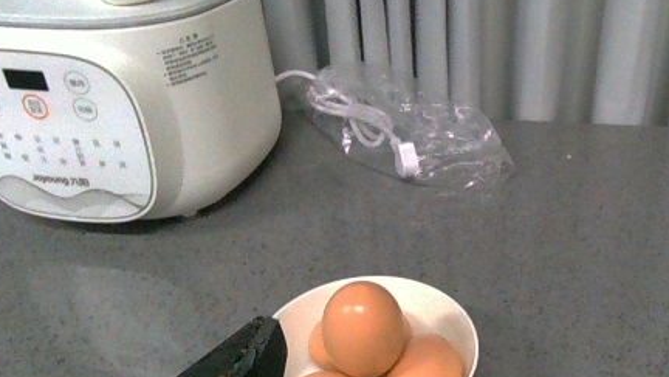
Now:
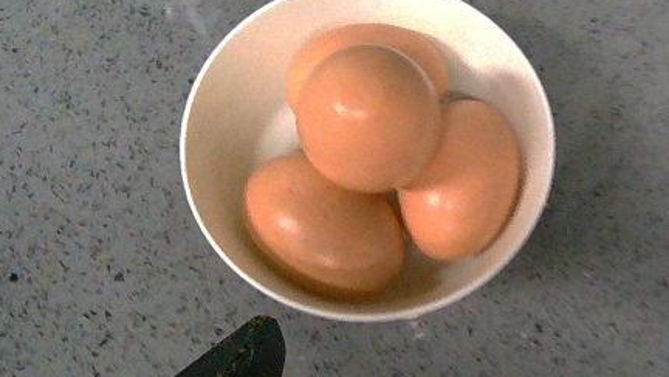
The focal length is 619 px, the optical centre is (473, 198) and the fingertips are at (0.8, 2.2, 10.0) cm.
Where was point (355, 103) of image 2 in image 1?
[355, 303]
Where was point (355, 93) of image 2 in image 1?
[355, 299]
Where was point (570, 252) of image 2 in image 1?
out of view
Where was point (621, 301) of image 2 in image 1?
out of view
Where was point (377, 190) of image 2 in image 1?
[369, 367]
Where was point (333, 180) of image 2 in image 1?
[342, 368]
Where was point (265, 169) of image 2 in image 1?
out of view
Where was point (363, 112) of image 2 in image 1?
[360, 307]
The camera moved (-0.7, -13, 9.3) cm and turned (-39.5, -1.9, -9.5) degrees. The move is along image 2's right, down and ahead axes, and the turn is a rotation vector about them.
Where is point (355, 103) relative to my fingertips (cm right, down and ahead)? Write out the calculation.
Match in image 1: (355, 303)
Lens distortion: small
Without the rotation = (355, 303) rotated by (39.5, 1.9, 9.5) degrees = (383, -179)
Parallax in y = -179 - 103 = -282 px
Pixels from centre = -179 - 198 = -377 px
Depth = (focal length × move down - pixels from centre × move ahead) / parallax = (619 × (-13) - (-377) × 9.3) / (-282) = (-8047 - (-3506.1)) / (-282) = -4540.9 / (-282) = 16.1 cm
Right of the camera = (x - centre x) × depth / focal length = (355 - 473) × 16.1 / 619 = -3.1 cm
Down from the camera = (y - centre y) × depth / focal length = (103 - 198) × 16.1 / 619 = -2.5 cm
Offset = (right, down, depth) - fingertips = (-3.1, -2.5, 16.1) - (0.8, 2.2, 10.0) = (-3.9, -4.7, 6.1) cm
Between the fingers? no
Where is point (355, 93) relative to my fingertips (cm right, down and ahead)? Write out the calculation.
Match in image 1: (355, 299)
Lens distortion: small
Without the rotation = (355, 299) rotated by (39.5, 1.9, 9.5) degrees = (384, -184)
Parallax in y = -184 - 93 = -277 px
Pixels from centre = -184 - 198 = -382 px
Depth = (focal length × move down - pixels from centre × move ahead) / parallax = (619 × (-13) - (-382) × 9.3) / (-277) = (-8047 - (-3552.6)) / (-277) = -4494.4 / (-277) = 16.2 cm
Right of the camera = (x - centre x) × depth / focal length = (355 - 473) × 16.2 / 619 = -3.1 cm
Down from the camera = (y - centre y) × depth / focal length = (93 - 198) × 16.2 / 619 = -2.7 cm
Offset = (right, down, depth) - fingertips = (-3.1, -2.7, 16.2) - (0.8, 2.2, 10.0) = (-3.9, -4.9, 6.2) cm
Between the fingers? no
